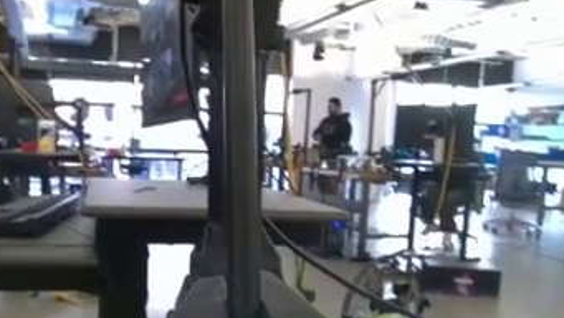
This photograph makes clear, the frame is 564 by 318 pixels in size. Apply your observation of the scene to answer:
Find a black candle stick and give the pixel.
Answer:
[235, 151]

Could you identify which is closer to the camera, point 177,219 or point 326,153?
point 177,219

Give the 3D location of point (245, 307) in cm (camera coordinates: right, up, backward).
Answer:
(-0.6, -2.5, -8.8)

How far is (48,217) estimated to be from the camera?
0.986m

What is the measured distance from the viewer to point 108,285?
82.4 centimetres

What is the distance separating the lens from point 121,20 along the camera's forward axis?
469.6 centimetres

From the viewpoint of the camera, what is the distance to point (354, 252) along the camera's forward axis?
4601 millimetres

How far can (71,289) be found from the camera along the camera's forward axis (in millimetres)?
799

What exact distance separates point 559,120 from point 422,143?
1.611 m

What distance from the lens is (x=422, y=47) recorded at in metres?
5.172

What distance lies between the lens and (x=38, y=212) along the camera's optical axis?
100.1cm

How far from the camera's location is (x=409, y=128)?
15.340 feet

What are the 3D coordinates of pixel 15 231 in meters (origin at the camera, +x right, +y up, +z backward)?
(-0.474, -0.126, -0.888)

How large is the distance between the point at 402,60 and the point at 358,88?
46.7 cm

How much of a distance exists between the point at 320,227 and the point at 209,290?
2.780ft

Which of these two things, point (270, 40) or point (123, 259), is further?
point (123, 259)

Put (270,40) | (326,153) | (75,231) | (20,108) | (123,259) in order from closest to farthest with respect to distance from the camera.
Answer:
(270,40) < (123,259) < (75,231) < (20,108) < (326,153)

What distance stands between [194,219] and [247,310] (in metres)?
0.785
